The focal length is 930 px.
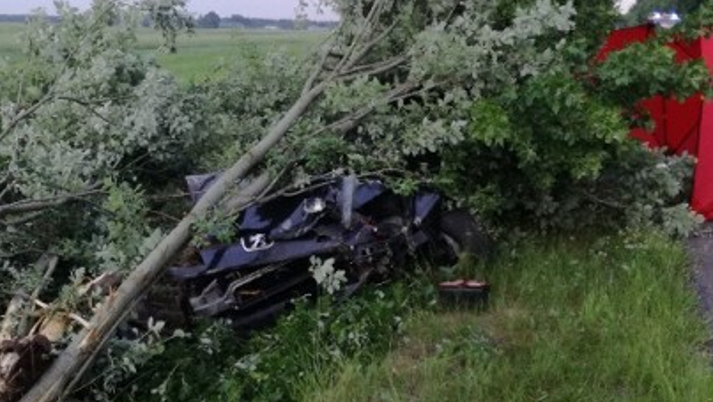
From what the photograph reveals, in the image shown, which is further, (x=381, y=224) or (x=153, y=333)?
(x=381, y=224)

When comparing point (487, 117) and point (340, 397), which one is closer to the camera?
point (340, 397)

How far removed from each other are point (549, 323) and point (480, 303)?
46cm

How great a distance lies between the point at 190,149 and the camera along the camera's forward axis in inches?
263

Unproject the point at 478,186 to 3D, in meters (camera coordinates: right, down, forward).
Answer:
(0.80, -0.09, 6.14)

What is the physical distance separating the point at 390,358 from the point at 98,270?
1.85 m

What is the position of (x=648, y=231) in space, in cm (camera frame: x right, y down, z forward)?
(195, 20, 630)

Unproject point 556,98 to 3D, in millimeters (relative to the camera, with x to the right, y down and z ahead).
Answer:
(1206, -619, 5698)

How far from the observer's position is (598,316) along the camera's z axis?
4.84 meters

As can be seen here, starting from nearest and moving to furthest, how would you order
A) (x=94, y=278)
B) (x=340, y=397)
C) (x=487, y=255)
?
1. (x=340, y=397)
2. (x=94, y=278)
3. (x=487, y=255)

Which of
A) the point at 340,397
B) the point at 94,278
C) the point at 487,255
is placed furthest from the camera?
the point at 487,255

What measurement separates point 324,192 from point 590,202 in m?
2.05

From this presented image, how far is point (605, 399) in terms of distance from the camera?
3864 millimetres

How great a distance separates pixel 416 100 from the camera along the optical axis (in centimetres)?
700

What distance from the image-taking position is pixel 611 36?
306 inches

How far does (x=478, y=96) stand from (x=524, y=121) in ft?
1.26

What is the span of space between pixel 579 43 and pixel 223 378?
339 cm

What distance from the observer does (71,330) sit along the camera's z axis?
4.45 m

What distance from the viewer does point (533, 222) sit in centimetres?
658

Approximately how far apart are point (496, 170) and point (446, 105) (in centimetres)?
55

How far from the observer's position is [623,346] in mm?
4351

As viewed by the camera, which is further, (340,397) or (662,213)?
(662,213)

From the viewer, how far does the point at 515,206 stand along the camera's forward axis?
256 inches
